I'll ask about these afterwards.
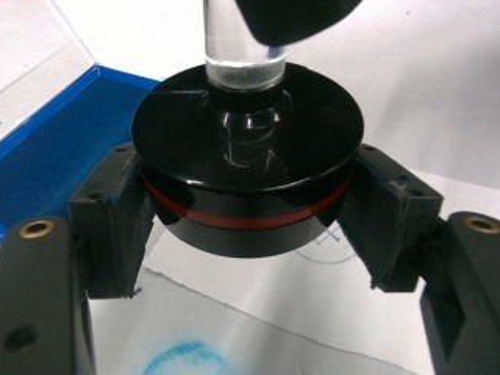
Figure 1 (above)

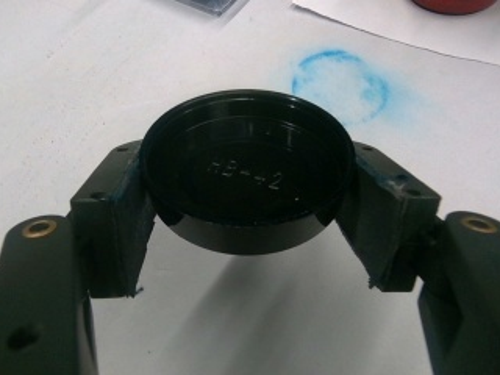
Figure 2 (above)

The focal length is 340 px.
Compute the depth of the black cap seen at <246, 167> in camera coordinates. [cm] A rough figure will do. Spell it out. Eleven centimetres.
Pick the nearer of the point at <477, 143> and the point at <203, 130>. The point at <203, 130>.
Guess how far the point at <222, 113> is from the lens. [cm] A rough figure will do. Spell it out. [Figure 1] Nine centimetres.
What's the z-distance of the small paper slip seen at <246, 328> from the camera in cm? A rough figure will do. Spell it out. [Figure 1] Fourteen centimetres.
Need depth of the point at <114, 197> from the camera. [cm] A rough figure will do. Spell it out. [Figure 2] Seven centimetres.
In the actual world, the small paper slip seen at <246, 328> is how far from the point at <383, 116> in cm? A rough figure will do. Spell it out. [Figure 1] Fifteen centimetres.
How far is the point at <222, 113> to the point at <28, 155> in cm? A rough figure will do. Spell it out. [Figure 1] Sixteen centimetres.
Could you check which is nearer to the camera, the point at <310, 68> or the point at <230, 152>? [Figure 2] The point at <230, 152>.
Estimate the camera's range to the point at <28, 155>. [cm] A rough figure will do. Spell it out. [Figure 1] Nineteen centimetres.
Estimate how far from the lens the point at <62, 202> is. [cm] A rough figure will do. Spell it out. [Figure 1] Sixteen centimetres.
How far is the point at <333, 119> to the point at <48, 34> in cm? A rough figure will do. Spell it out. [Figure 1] Thirty-two centimetres.
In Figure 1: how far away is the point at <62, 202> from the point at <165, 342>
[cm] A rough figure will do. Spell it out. Nine centimetres.
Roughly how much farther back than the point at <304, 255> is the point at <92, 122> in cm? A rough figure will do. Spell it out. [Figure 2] Four centimetres.
